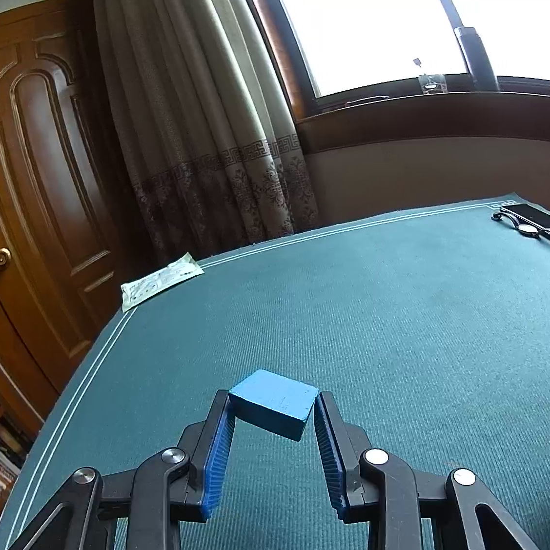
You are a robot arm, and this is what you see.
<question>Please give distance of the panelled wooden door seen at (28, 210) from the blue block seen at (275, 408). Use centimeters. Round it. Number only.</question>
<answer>113</answer>
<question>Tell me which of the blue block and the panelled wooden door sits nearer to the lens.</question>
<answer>blue block</answer>
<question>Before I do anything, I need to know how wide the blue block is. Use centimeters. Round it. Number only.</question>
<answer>3</answer>
